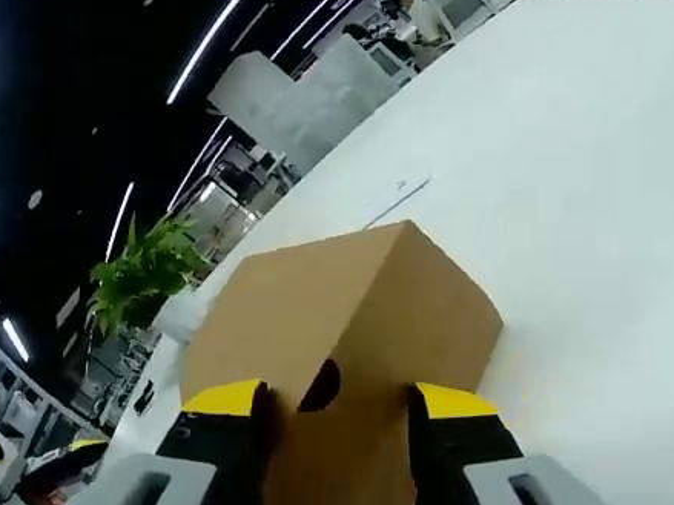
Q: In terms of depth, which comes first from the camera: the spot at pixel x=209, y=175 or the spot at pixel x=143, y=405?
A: the spot at pixel x=143, y=405
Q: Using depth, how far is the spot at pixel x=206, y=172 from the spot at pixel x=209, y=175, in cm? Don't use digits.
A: eight centimetres
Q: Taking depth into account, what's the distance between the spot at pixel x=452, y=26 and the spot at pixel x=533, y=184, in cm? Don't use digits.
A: two hundred seventeen centimetres
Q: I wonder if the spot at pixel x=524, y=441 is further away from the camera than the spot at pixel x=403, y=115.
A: no
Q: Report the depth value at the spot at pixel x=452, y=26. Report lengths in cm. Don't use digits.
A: one hundred sixty-eight centimetres
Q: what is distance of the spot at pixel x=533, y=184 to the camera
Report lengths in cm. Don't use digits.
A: twenty-one centimetres
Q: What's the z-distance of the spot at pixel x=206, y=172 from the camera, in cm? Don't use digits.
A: four hundred ninety-seven centimetres
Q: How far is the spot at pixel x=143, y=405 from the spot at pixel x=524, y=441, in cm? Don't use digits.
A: one hundred fourteen centimetres
